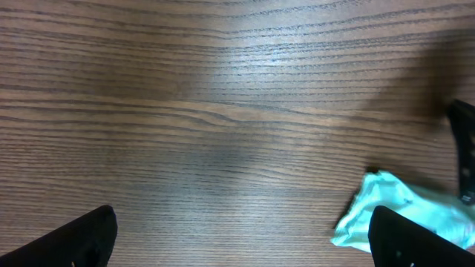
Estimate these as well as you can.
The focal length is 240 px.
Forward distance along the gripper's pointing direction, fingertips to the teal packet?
It's 11.1cm.
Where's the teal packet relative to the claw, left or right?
Pretty sure it's right.
